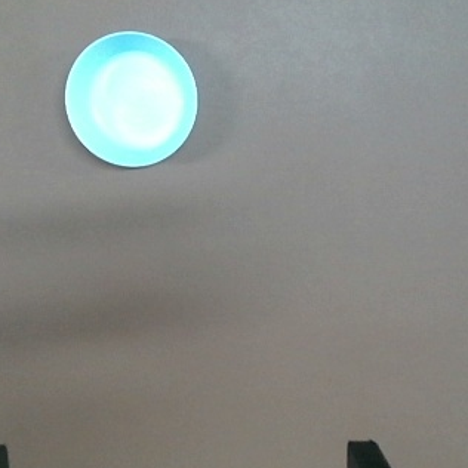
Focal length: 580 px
The width of the light blue bowl is 12.0 centimeters.
From the lens, the light blue bowl is about 54.6 centimeters away.
